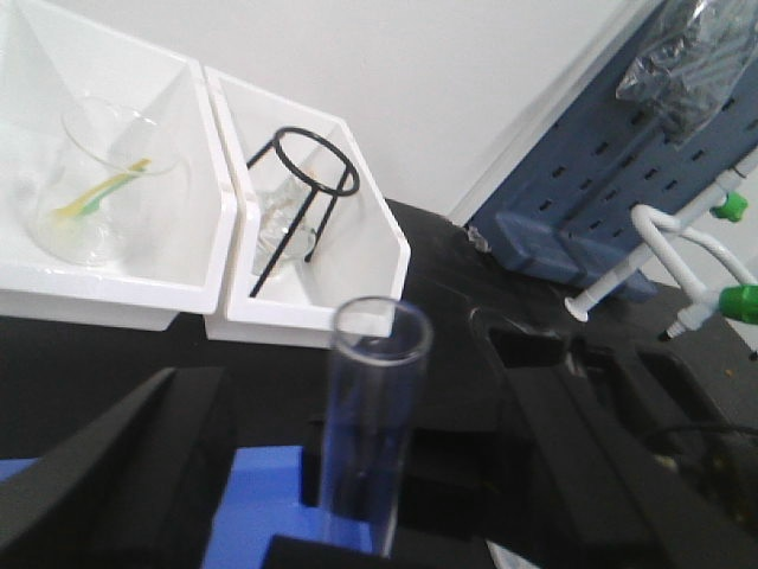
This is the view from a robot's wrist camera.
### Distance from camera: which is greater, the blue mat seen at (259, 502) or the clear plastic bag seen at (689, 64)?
clear plastic bag

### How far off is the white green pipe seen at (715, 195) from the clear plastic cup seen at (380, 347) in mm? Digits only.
792

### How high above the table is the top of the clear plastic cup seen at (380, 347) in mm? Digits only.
280

